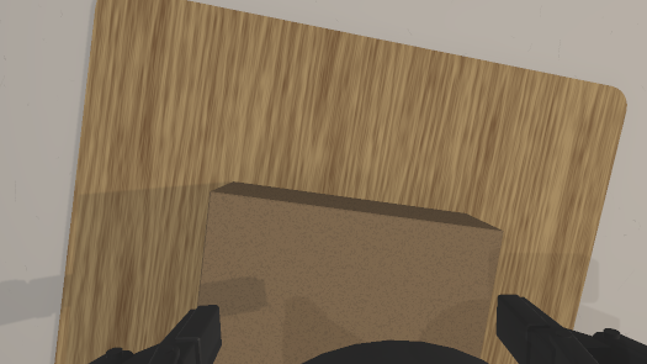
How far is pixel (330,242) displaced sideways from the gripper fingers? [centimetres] 1.1 centimetres left
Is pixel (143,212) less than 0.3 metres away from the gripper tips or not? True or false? True
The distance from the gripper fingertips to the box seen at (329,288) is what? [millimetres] 73 millimetres
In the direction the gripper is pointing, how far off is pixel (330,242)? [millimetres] 72 millimetres
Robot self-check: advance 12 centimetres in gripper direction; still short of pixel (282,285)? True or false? False
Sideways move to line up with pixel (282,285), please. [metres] 0.037 metres left
